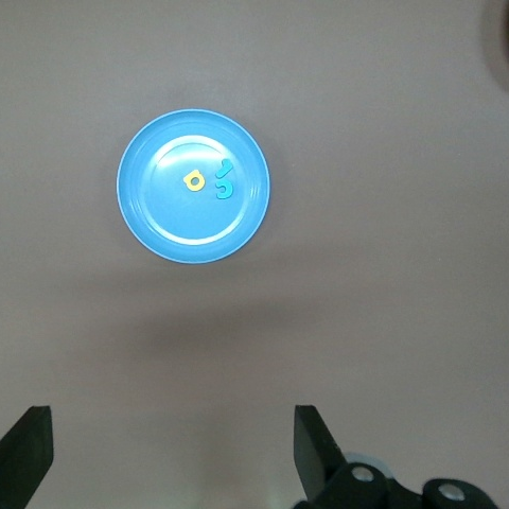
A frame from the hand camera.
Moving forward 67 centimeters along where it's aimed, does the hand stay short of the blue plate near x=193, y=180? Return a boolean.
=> False
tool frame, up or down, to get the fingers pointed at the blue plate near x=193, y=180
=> Up
